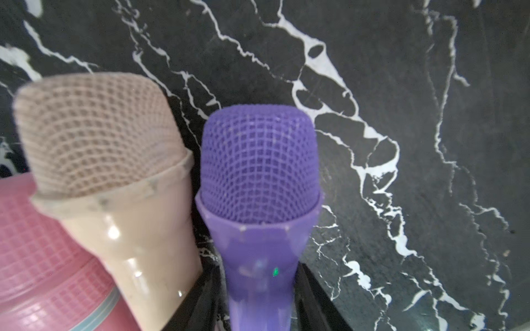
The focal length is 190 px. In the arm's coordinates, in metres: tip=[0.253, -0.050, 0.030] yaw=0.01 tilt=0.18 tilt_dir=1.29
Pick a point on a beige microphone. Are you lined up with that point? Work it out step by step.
Beige microphone: at (111, 160)
Where the gripper would land: (256, 245)
Error right in the picture: about -0.044 m
Error up in the picture: about 0.061 m
Picture right, in the arm's axes = (cos(yaw), sin(yaw)) = (cos(0.01), sin(0.01)) = (1.000, 0.010)
Picture up, in the arm's axes = (-sin(yaw), cos(yaw)) = (-0.010, 1.000)
Move = error right * picture right + error up * picture up = -0.044 * (1.000, 0.010) + 0.061 * (-0.010, 1.000) = (-0.045, 0.061) m
Target = tip + move = (0.253, -0.050) + (-0.045, 0.061) = (0.208, 0.011) m
Length of the move = sqrt((-0.045)^2 + 0.061^2) = 0.076 m
Lined up (within 0.02 m)? 0.076 >= 0.02, so no
